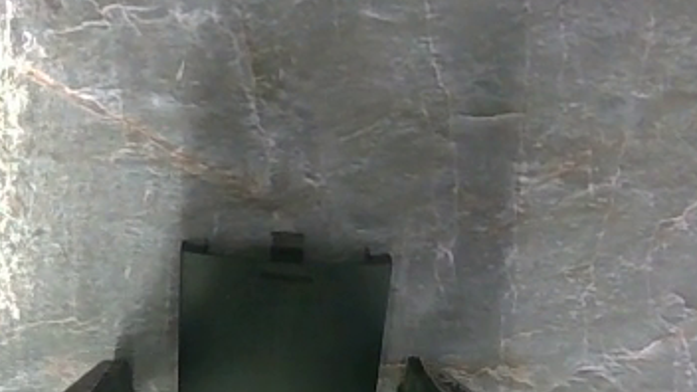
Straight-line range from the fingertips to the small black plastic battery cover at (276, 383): 4 millimetres.
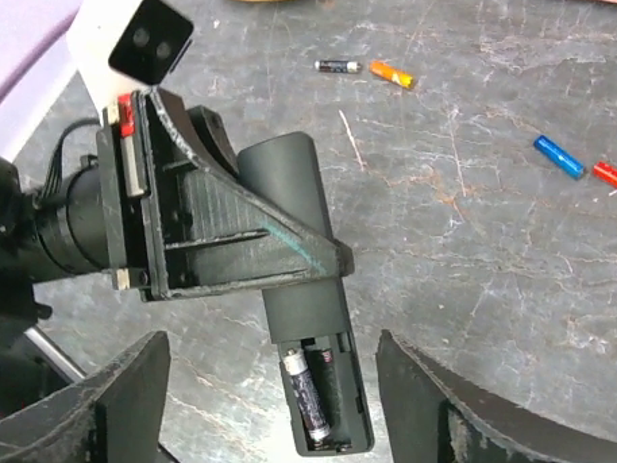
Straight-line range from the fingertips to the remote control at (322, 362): 99 millimetres.
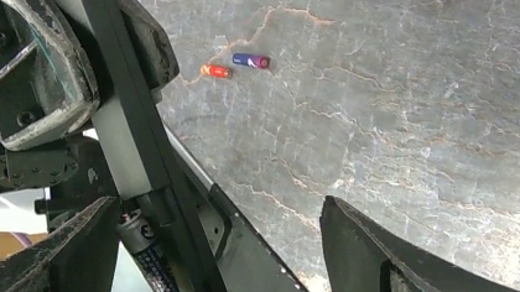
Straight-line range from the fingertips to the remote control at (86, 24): 66 millimetres.
